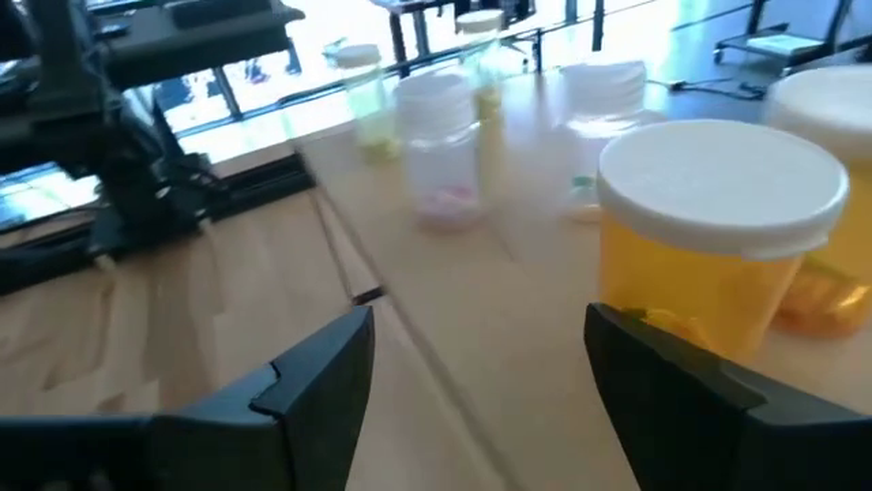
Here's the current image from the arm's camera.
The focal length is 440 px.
**What is the two-direction offset between the gripper axis and the white cap at pixel (356, 55) (inches)? Round it. Don't use digits.**
Left: two inches / up: three inches.

**Going 10 inches along the direction the fingers point: short of the white cap at pixel (356, 55) still?**
Nope.

